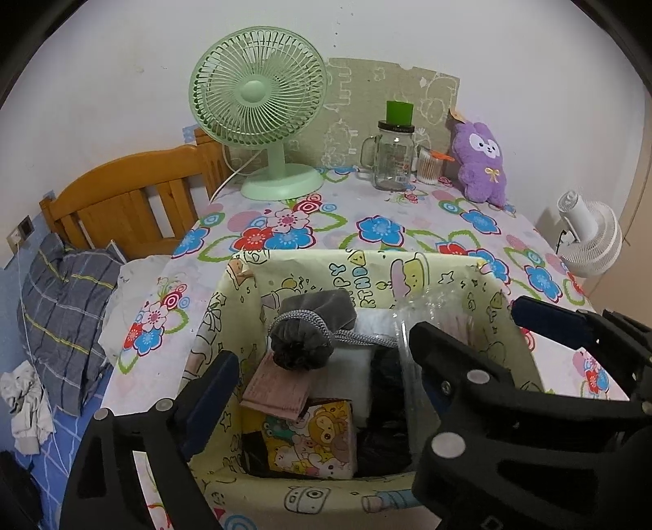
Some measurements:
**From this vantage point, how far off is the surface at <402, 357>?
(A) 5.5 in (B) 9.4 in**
(A) 5.5 in

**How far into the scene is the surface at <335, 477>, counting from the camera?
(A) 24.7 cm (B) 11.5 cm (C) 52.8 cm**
(B) 11.5 cm

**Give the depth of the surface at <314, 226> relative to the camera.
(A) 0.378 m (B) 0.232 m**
(A) 0.378 m

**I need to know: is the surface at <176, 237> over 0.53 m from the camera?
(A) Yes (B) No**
(A) Yes

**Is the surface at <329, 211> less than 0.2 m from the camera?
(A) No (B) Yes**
(A) No

